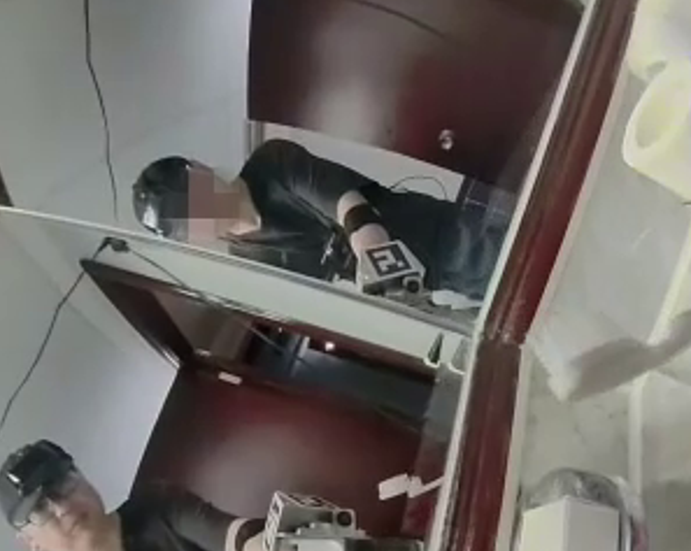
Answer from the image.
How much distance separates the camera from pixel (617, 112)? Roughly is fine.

20 centimeters

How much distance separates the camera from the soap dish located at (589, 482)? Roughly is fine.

11 centimeters

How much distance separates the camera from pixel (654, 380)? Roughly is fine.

18 centimeters

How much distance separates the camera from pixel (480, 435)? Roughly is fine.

18 centimeters

